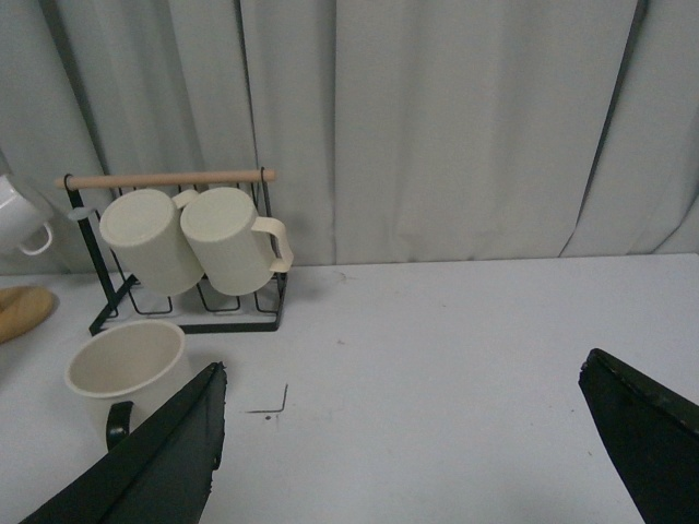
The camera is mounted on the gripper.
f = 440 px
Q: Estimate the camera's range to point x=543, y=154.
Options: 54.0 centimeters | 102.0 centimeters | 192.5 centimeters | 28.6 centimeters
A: 54.0 centimeters
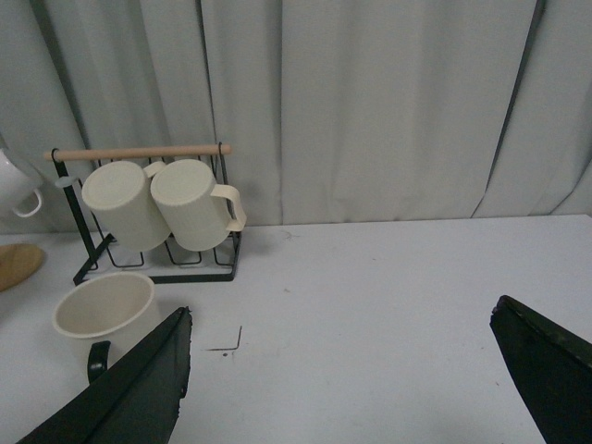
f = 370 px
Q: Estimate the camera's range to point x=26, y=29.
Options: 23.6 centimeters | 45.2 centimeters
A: 45.2 centimeters
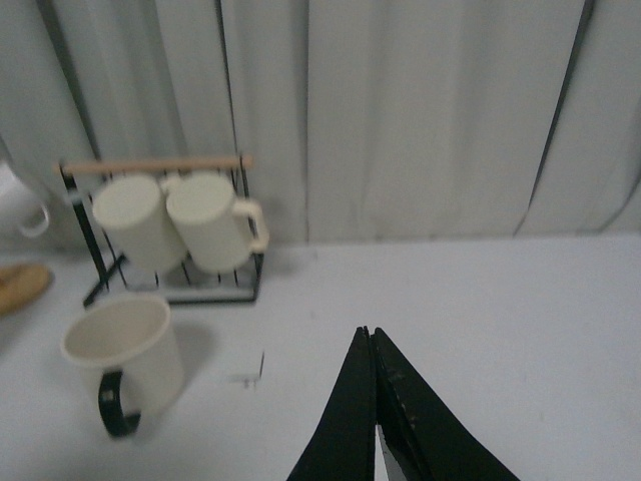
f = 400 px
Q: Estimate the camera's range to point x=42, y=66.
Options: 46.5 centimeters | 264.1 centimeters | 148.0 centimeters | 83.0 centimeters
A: 46.5 centimeters
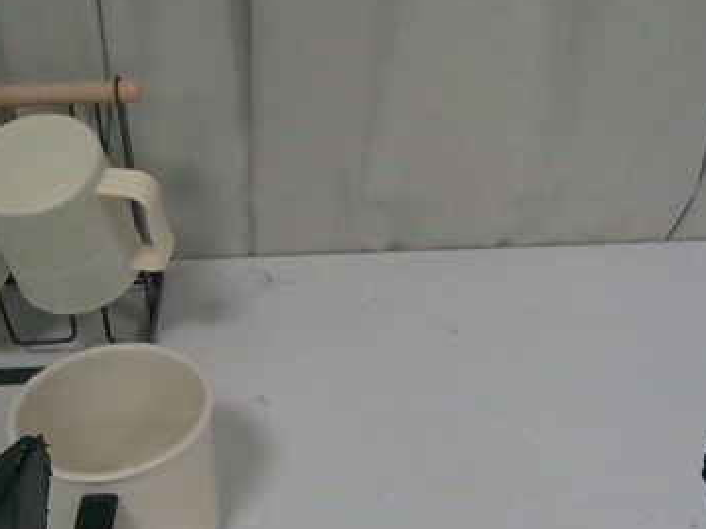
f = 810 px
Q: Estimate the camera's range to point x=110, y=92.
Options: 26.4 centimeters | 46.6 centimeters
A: 46.6 centimeters
